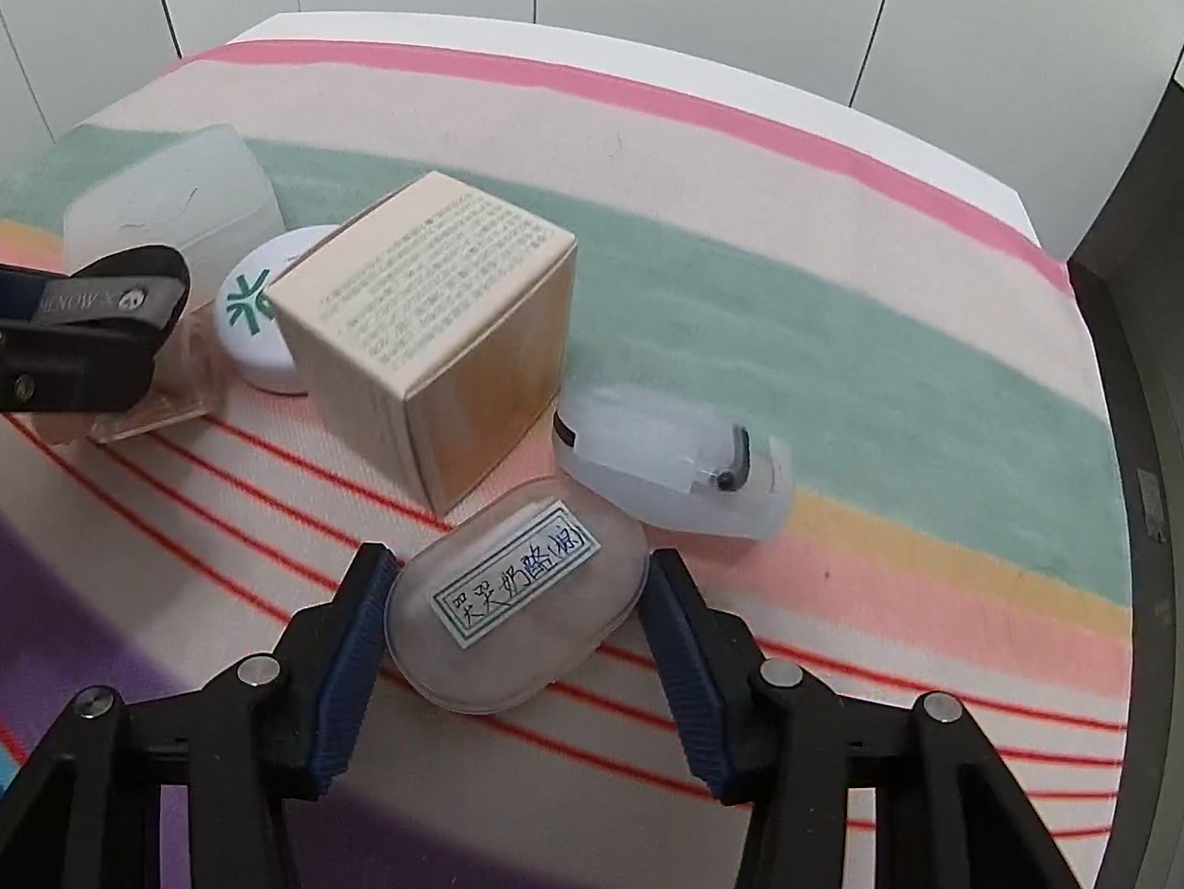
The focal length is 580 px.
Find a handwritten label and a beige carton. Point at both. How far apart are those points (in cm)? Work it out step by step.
Handwritten label: at (520, 589), depth ≈ 10.6 cm
Beige carton: at (435, 327), depth ≈ 10.1 cm
Gap in the image plane ≈ 5.1 cm
Depth gap = 10.6 - 10.1 = 0.5 cm
Total distance = √(gap in the image plane² + depth gap²) = √(5.1² + 0.5²) = 5.1 cm
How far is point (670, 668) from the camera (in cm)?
9.1
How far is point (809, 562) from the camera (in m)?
0.13
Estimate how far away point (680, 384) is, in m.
0.15
